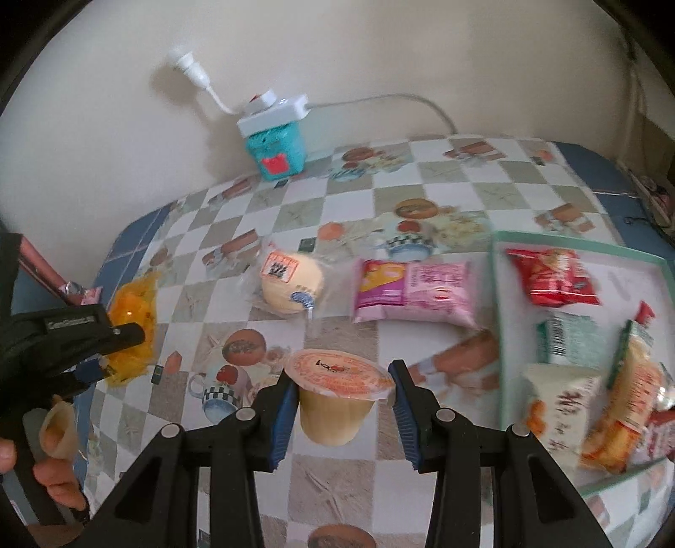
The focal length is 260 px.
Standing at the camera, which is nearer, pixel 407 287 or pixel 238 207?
pixel 407 287

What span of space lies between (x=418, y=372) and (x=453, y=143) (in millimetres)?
368

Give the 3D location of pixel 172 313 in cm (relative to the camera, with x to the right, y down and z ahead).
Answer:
(-22.9, 2.3, 29.7)

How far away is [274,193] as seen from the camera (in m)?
0.379

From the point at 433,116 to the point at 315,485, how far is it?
20.78 inches

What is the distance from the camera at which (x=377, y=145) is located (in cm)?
38.6

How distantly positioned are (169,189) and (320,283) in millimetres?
527

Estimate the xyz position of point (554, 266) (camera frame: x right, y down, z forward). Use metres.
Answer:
(0.172, -0.025, 0.157)

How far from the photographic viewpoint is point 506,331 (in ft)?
0.605

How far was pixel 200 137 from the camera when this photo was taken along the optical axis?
1.262 ft

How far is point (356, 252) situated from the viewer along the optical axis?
27.0 centimetres

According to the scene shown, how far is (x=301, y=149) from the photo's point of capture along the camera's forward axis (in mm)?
389

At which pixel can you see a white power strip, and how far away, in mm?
(274, 113), 307 mm

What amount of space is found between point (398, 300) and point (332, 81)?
14.68 inches

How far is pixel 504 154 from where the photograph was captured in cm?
31.1

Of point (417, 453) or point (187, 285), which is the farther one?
point (187, 285)

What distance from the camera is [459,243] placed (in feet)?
0.806

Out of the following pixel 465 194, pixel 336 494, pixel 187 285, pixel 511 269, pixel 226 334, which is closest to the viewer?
pixel 336 494
